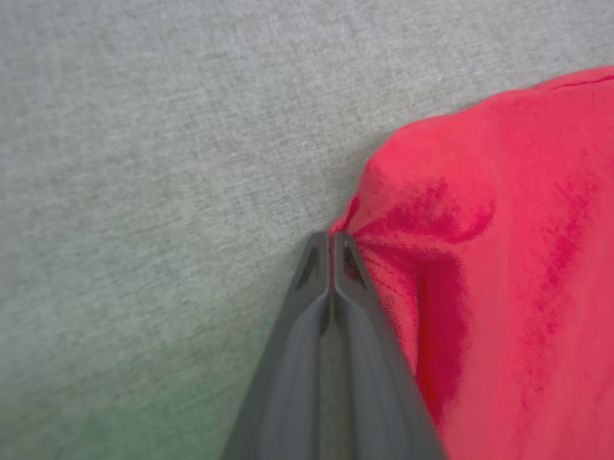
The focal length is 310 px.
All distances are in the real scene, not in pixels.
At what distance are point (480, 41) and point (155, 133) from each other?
4.76 inches

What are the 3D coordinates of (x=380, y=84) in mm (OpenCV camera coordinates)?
(25, -50, 104)

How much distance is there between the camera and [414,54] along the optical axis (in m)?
0.11

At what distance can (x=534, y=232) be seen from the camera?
10.4cm

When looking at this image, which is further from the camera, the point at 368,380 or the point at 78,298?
the point at 78,298

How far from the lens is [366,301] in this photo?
75 mm

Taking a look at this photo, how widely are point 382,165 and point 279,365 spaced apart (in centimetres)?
6.2

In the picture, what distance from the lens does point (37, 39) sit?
9.5 centimetres

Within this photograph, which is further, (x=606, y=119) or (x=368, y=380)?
(x=606, y=119)

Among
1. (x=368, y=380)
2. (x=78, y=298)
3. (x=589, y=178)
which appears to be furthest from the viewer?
(x=589, y=178)

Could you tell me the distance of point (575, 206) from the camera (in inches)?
4.20

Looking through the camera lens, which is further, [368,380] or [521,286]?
[521,286]

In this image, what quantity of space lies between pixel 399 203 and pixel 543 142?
7.0 centimetres

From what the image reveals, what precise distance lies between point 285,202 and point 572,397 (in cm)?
12.0

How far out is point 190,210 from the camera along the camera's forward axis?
0.09 metres

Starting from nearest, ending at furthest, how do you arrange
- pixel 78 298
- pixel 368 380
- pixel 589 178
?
pixel 368 380 → pixel 78 298 → pixel 589 178

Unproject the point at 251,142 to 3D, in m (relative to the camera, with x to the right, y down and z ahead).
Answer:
(-0.017, -0.027, 0.097)

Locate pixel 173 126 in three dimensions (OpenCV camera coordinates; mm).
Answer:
(-39, -30, 95)

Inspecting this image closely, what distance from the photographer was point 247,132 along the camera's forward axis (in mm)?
97

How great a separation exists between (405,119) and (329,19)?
0.145ft

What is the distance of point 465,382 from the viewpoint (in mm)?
90

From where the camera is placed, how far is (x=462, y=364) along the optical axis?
90mm
